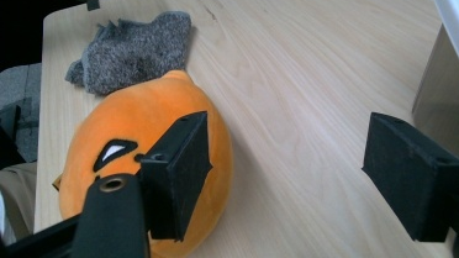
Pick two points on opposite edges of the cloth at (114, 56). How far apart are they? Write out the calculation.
Real size ≈ 16.2 cm
Opposite edges: (68, 71), (189, 32)
Size in pixels = √((189 − 68)² + (71 − 32)²) = 127 px
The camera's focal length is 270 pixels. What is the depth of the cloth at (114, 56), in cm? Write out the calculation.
Distance from the camera = focal length × real size / size in pixels = 270 × 16.2 / 127 = 34.4 cm
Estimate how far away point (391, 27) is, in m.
0.39
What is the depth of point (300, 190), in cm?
24.0
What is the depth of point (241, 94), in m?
0.33
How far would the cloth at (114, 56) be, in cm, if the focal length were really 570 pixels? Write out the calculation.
Distance from the camera = focal length × real size / size in pixels = 570 × 16.2 / 127 = 72.7 cm
